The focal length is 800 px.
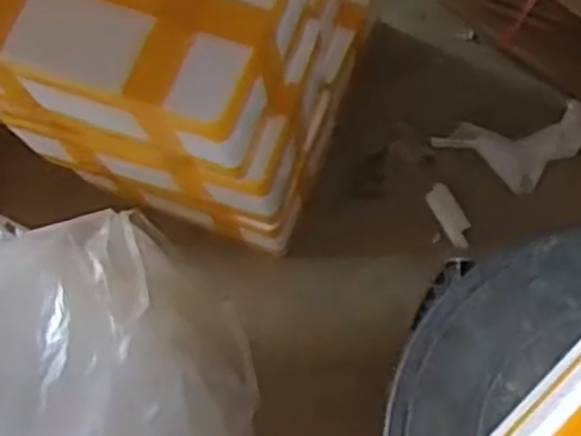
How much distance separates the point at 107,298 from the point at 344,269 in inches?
17.60

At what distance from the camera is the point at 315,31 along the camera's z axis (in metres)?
0.925

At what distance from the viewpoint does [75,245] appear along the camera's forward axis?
0.830 meters

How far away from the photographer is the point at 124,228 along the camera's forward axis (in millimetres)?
876

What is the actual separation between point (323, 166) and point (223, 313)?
0.263 metres

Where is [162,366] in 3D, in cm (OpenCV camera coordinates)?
(-12.7, 14.9, 81.0)

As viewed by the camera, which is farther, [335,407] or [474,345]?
[335,407]

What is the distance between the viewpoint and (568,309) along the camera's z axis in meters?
0.655

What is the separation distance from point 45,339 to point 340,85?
0.544 m

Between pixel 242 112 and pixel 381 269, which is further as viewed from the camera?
pixel 381 269

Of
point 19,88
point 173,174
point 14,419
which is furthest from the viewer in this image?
point 173,174

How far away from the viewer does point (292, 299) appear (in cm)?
114.2

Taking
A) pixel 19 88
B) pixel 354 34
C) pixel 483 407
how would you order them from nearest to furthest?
pixel 483 407
pixel 19 88
pixel 354 34

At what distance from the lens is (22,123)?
934 millimetres

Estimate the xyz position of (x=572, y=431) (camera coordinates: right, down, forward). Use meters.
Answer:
(0.156, 0.118, 0.433)

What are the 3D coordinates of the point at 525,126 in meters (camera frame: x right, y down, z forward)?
(0.356, -0.139, 1.187)

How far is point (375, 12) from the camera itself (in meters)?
1.264

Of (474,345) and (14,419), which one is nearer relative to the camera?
(474,345)

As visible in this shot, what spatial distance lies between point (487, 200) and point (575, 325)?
1.754 ft

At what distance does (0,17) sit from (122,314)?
29.8 cm

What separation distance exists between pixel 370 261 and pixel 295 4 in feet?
1.495

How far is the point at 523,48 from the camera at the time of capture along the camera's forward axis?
45.66 inches

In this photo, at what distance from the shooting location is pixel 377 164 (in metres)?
1.144
